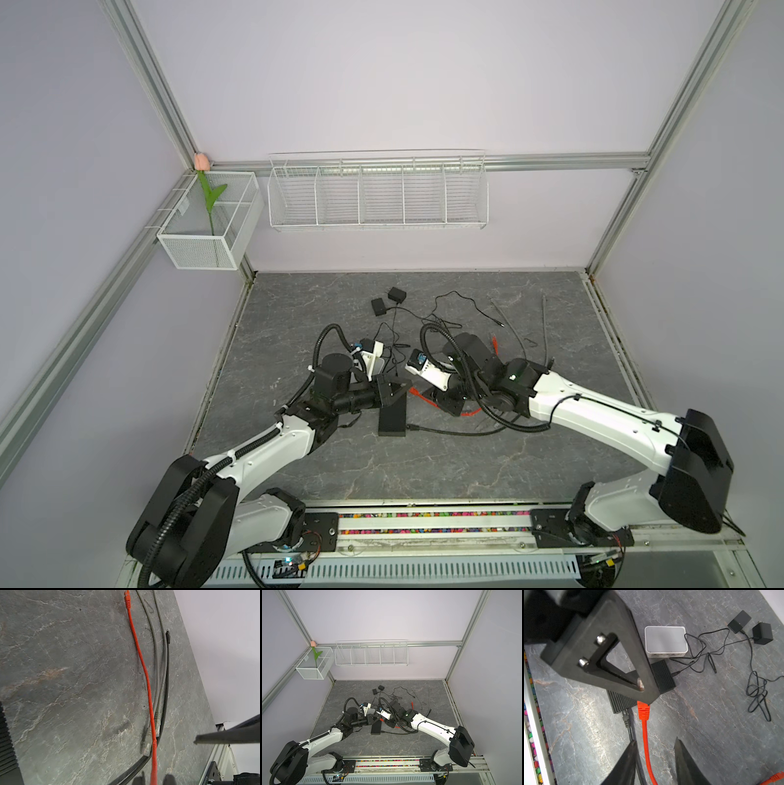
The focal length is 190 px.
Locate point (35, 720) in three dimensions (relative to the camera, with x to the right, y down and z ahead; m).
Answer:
(-0.094, 0.030, 0.204)

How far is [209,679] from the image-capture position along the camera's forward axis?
68.8 cm

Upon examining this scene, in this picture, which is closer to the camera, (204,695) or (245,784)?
(245,784)

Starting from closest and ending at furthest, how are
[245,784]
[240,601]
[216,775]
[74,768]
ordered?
[74,768] → [245,784] → [216,775] → [240,601]

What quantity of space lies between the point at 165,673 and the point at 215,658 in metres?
0.331

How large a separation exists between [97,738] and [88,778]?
1.77 inches

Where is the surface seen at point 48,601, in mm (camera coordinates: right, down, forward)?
(-101, -102, 248)

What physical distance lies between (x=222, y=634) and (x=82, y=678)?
0.564 meters

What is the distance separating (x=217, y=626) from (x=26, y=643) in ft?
2.022

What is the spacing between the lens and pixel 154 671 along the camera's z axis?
40.8cm

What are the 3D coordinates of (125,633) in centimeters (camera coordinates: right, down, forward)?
(-0.6, -9.6, 35.9)

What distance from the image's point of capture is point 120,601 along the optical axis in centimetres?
37.0

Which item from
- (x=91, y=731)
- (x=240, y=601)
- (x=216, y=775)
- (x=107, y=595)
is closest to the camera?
(x=91, y=731)

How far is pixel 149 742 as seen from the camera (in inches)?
13.31

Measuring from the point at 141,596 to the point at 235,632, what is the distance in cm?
38.0

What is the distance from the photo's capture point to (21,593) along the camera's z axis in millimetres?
224

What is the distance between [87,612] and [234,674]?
1.837ft

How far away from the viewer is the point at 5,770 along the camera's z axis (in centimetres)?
15.6

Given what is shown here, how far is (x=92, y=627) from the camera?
0.295 meters

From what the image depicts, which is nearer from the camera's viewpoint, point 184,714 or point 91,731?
point 91,731

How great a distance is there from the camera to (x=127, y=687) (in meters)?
0.326

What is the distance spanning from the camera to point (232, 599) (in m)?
0.598

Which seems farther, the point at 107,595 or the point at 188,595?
the point at 188,595
